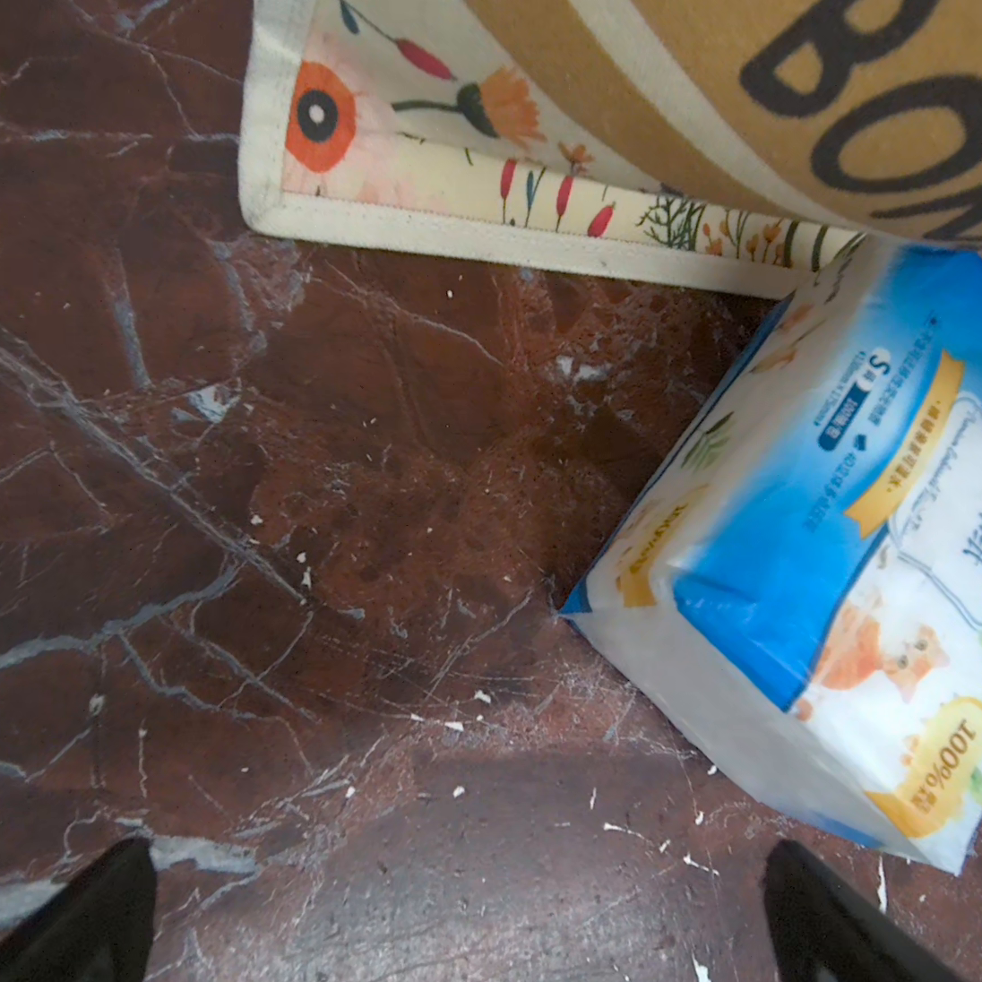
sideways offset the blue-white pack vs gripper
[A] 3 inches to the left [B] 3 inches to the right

B

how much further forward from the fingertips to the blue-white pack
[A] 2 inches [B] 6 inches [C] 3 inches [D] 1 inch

A

